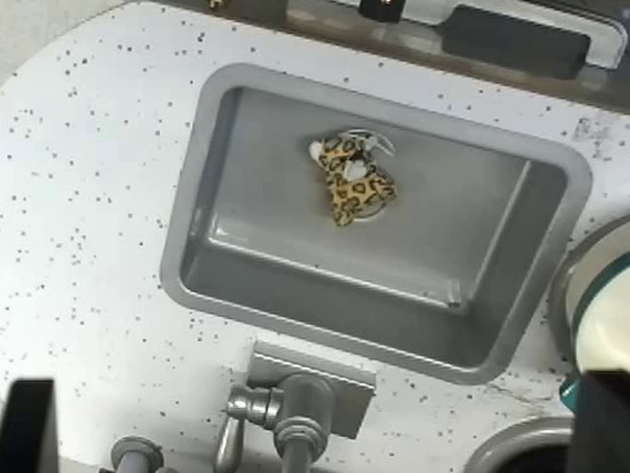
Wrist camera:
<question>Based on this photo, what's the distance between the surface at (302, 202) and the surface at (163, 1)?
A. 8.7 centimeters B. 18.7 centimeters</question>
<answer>B. 18.7 centimeters</answer>
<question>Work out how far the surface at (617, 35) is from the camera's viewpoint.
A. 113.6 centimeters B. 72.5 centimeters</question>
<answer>B. 72.5 centimeters</answer>
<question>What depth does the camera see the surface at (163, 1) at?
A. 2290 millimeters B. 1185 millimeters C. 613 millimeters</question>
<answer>C. 613 millimeters</answer>
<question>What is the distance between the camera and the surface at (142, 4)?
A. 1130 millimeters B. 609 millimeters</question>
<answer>B. 609 millimeters</answer>
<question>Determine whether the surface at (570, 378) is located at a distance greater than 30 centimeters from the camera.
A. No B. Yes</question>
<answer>B. Yes</answer>
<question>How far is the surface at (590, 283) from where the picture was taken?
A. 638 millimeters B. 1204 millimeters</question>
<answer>A. 638 millimeters</answer>
